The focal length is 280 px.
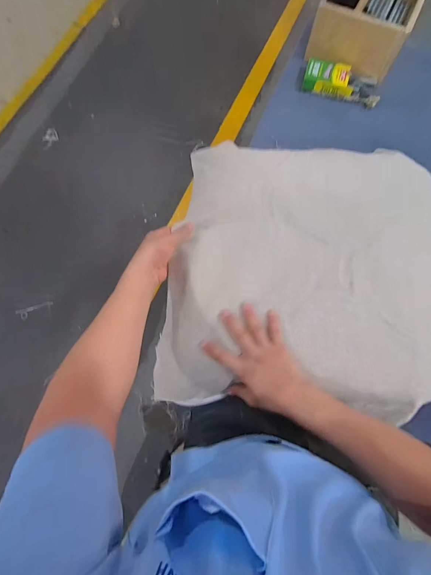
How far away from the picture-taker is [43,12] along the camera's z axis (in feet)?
6.116

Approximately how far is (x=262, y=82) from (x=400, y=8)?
1.162 m

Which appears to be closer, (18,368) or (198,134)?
(18,368)

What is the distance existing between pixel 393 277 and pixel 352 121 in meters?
0.465

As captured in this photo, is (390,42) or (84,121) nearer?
(390,42)

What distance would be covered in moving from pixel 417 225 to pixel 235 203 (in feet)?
1.136

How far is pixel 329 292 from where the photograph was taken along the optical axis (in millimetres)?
521

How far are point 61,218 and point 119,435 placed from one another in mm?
1161

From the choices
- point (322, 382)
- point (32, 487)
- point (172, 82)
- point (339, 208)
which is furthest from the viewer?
point (172, 82)

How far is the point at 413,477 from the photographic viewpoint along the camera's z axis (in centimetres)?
34.8

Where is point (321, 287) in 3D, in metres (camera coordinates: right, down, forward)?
(0.198, 0.000, 0.523)

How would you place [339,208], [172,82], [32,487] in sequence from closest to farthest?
[32,487] < [339,208] < [172,82]

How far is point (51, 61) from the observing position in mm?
1702

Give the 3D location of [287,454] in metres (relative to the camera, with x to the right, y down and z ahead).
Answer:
(0.098, 0.222, 0.390)

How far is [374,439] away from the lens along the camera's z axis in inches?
15.06

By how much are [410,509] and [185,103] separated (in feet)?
6.309

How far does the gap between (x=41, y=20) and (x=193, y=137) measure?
142.6 cm

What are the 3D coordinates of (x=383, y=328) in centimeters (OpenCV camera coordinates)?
(30.2, 7.2, 50.5)

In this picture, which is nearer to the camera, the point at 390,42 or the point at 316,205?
the point at 316,205

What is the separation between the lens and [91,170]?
1.642 m

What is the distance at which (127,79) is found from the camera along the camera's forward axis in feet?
5.131

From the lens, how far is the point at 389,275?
1.685 ft

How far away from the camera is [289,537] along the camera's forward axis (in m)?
0.241
